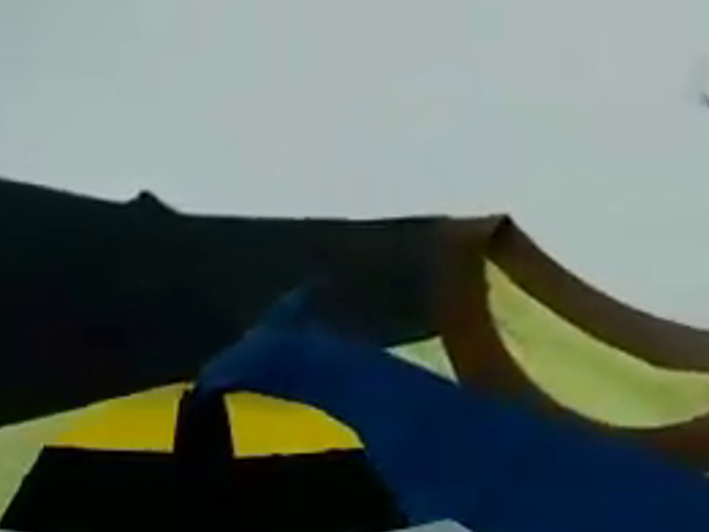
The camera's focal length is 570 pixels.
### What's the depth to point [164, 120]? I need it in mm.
~268 mm

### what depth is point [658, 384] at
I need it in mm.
~168 mm

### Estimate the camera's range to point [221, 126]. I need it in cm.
~26.3 cm

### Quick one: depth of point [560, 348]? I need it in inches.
~7.1 in

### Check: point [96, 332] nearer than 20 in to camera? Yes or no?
yes

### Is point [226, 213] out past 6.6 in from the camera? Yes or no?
yes

